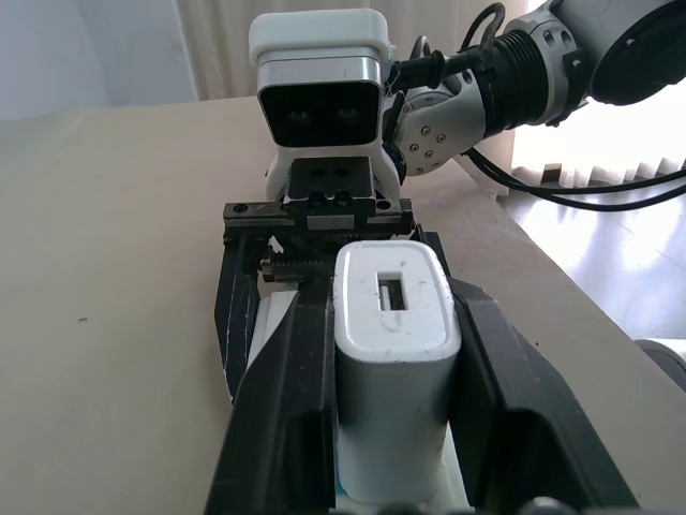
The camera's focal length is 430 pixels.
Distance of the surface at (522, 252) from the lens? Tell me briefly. About 227 millimetres.
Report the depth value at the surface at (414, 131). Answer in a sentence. Its depth is about 243 millimetres.
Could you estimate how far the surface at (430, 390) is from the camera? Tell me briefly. Roughly 72 millimetres from the viewpoint.
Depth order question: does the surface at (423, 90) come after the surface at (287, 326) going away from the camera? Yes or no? Yes
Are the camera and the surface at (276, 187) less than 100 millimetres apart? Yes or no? No
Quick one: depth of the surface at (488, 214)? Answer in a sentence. It's 263 millimetres away.
